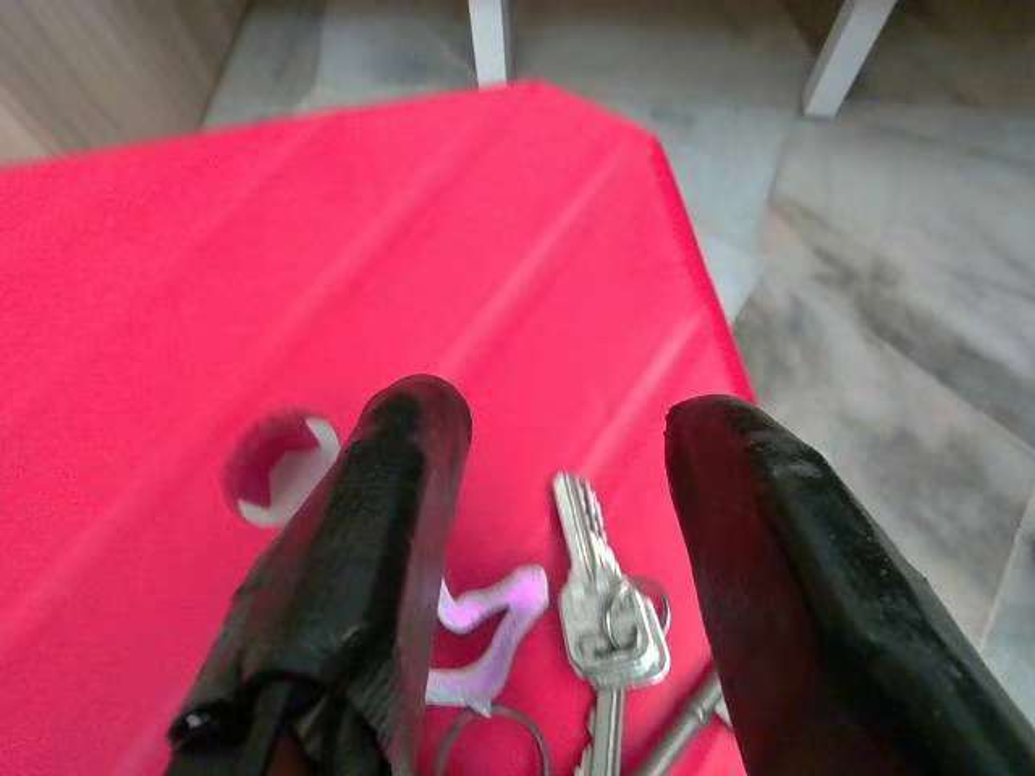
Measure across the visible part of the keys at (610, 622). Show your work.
Physical size ≈ 2.4 cm
Edges: (562, 625), (670, 619)
Size in pixels = √((670 - 562)² + (625 - 619)²) = 108 px
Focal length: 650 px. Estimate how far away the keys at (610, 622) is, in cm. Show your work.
Depth = focal length · physical size / size in pixels = 650 · 2.4 / 108 = 14.4 cm
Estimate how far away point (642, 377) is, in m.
0.17
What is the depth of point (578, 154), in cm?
20.2
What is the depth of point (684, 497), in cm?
9.2
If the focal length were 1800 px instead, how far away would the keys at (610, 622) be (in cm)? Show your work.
Depth = focal length · physical size / size in pixels = 1800 · 2.4 / 108 = 40.0 cm
